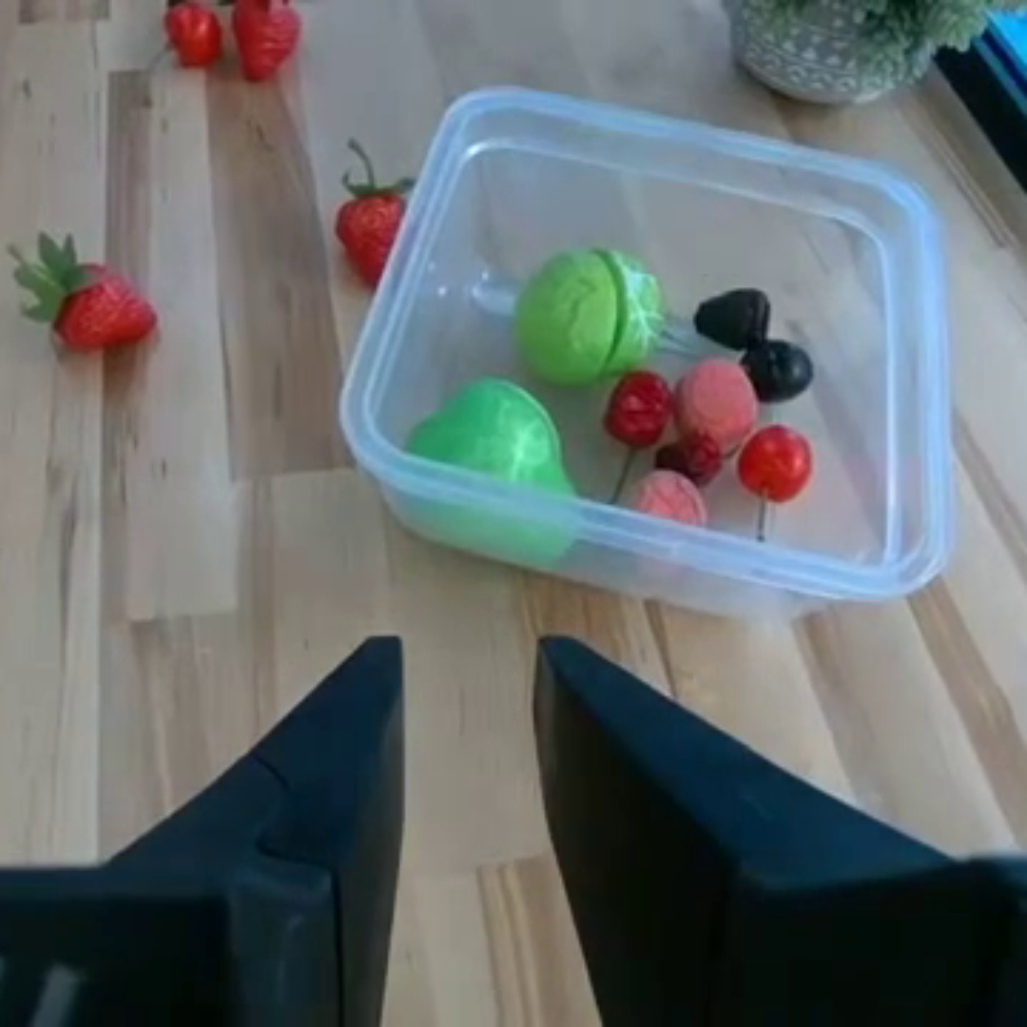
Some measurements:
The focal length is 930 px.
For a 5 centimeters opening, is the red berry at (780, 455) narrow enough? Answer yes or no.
Yes.
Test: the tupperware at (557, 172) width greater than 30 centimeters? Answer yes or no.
No.
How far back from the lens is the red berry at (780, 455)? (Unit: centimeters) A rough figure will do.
31 centimeters.
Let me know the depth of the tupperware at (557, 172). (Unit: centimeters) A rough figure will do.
36 centimeters.
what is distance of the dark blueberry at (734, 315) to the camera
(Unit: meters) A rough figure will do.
0.34 meters.
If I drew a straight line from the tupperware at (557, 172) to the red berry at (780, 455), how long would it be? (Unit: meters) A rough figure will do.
0.14 meters.
